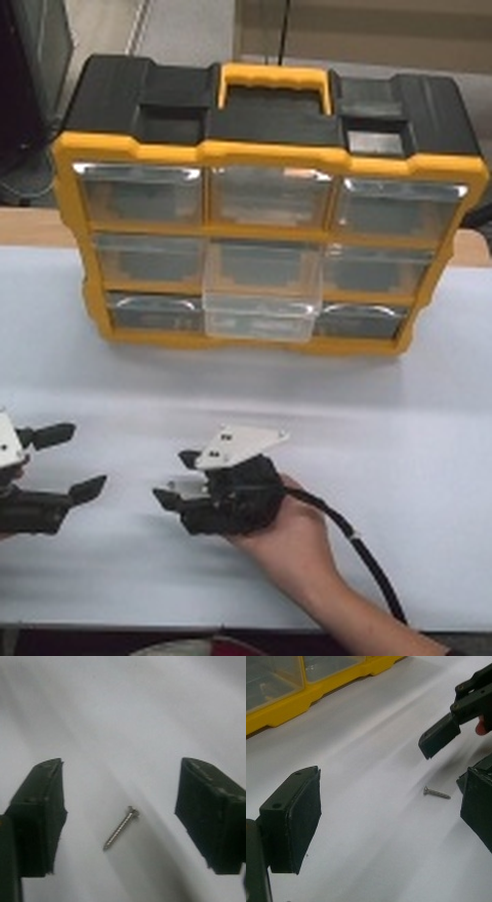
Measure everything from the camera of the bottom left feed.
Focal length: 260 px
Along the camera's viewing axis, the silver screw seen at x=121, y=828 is thirteen centimetres out.
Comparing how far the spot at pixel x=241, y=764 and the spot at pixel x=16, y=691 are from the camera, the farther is the spot at pixel x=16, y=691.
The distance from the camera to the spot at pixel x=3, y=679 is twenty-one centimetres.
